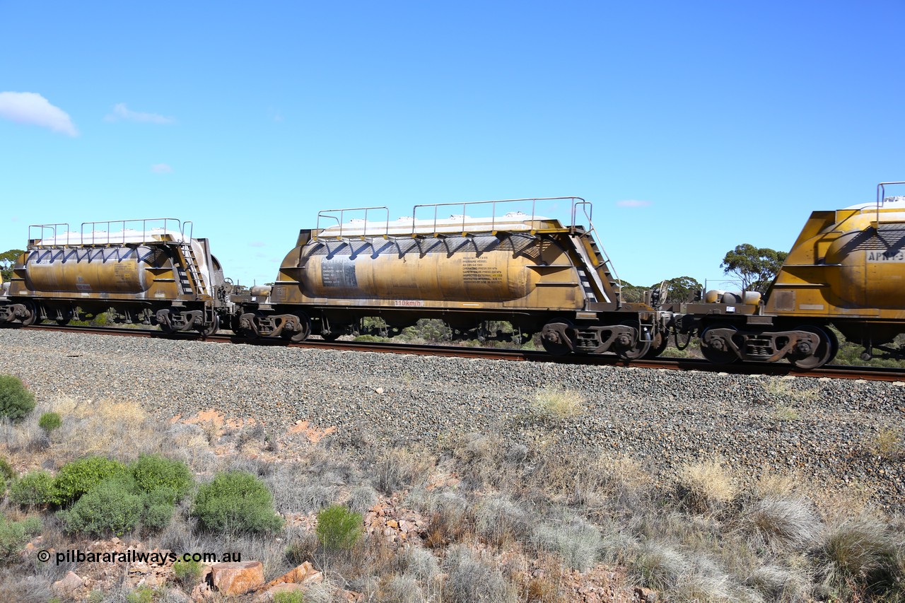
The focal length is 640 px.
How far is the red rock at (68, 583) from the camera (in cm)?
543.4
